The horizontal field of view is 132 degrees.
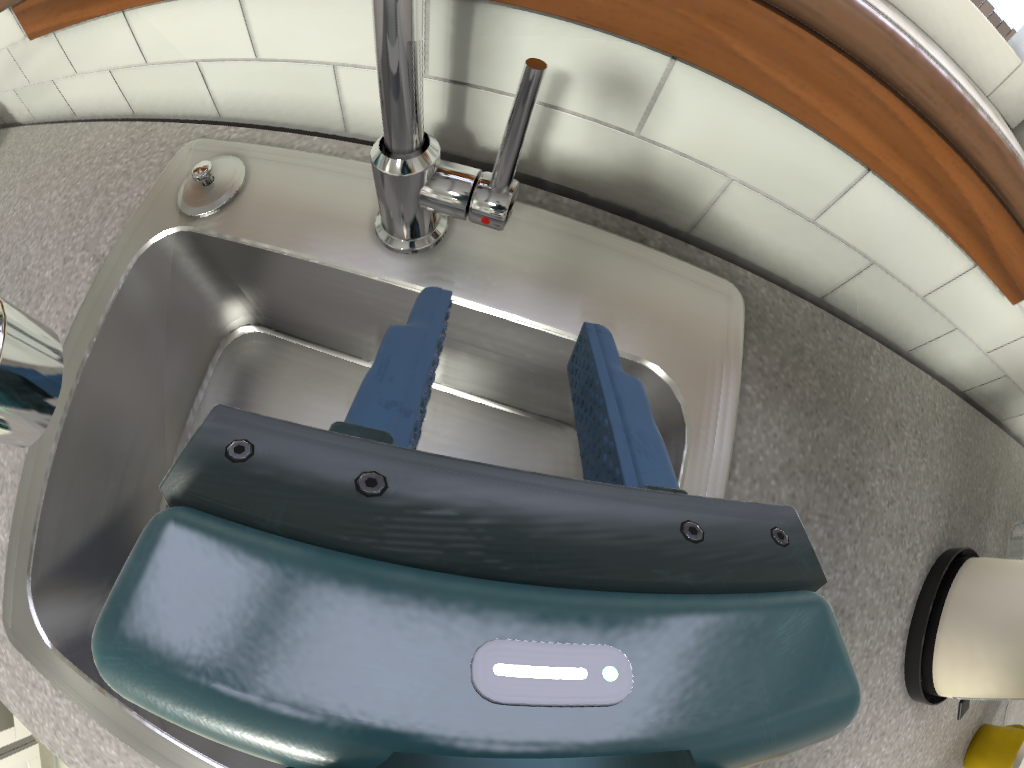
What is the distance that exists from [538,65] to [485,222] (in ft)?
0.35

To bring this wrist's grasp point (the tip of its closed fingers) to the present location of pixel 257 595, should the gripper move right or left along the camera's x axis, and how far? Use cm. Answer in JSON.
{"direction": "left", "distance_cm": 2.9}

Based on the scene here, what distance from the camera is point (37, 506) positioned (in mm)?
197

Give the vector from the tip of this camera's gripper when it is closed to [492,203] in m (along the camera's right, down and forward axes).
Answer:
(-0.011, -0.086, 0.091)

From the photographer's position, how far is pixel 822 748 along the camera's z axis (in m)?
0.23

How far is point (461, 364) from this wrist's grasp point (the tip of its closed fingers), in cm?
24.0

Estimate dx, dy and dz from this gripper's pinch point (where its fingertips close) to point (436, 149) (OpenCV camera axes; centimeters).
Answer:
(-4.4, -11.8, 8.0)

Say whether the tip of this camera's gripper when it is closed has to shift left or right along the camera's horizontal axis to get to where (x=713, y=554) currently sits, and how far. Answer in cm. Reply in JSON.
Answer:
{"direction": "right", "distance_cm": 3.2}

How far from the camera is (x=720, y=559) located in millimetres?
62

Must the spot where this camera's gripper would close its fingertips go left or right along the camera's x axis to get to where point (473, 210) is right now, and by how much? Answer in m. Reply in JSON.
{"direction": "left", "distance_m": 0.023}

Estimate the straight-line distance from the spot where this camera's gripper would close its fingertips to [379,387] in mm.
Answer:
67

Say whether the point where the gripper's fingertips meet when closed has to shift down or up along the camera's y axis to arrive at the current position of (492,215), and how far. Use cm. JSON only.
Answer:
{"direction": "up", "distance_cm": 8.0}

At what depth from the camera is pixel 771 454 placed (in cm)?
29.4

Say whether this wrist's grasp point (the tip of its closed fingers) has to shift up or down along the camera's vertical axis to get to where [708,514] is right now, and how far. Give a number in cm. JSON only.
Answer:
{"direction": "down", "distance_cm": 4.1}

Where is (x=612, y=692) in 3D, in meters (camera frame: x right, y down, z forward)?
(0.011, 0.035, 0.041)

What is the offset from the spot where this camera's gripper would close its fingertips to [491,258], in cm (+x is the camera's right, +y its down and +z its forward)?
(-1.5, -7.0, 15.1)

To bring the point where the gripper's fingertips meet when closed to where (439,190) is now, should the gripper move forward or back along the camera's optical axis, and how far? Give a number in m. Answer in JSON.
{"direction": "forward", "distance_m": 0.090}

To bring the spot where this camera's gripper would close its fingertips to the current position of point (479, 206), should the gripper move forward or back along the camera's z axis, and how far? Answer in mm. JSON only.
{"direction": "forward", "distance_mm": 93}

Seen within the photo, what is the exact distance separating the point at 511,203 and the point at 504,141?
45 mm
